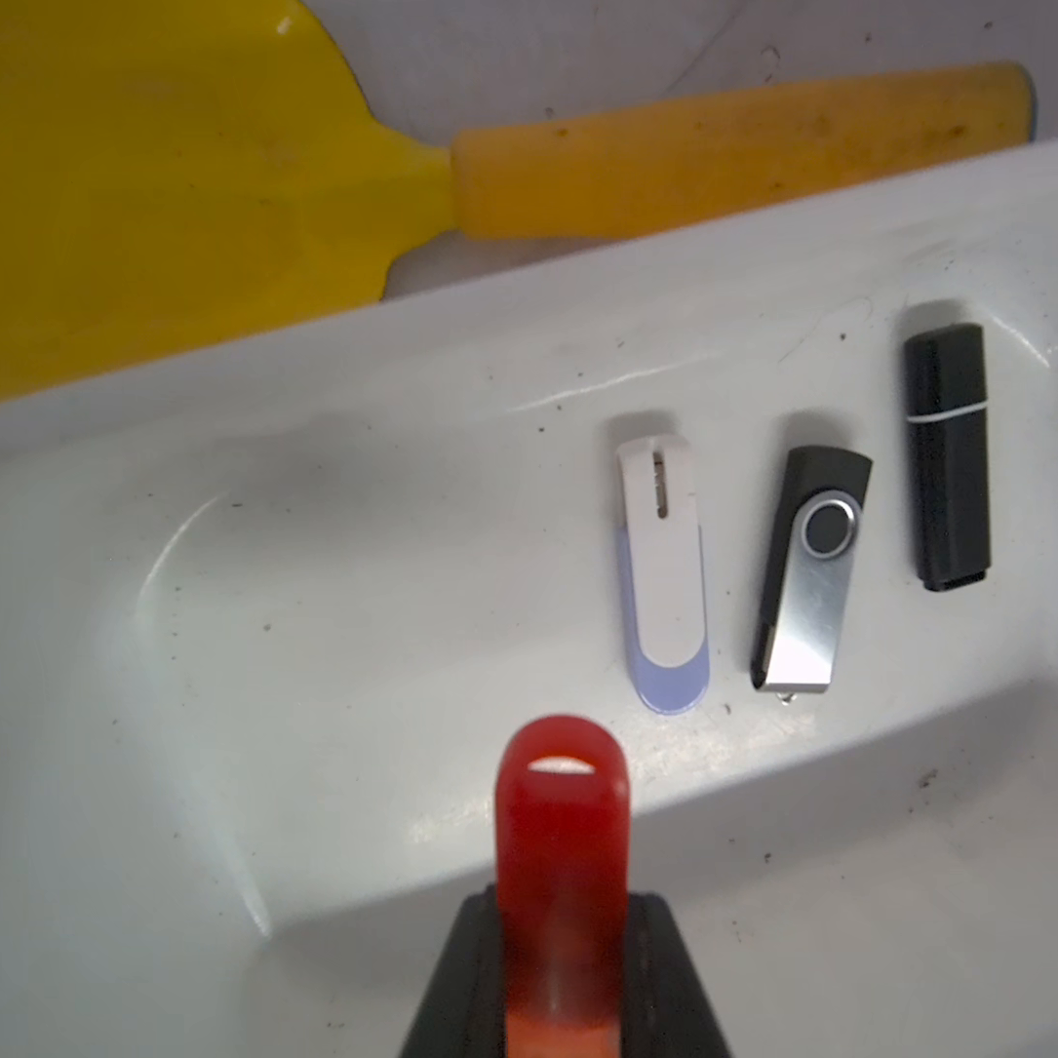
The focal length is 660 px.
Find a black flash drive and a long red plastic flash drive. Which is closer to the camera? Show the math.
Black flash drive: at (944, 360), depth ~ 14.5 cm
Long red plastic flash drive: at (561, 799), depth ~ 7.8 cm
Depths: 7.8 < 14.5
Answer: long red plastic flash drive
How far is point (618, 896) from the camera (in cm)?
8.0
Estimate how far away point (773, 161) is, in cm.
11.3
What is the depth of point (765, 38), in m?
0.13
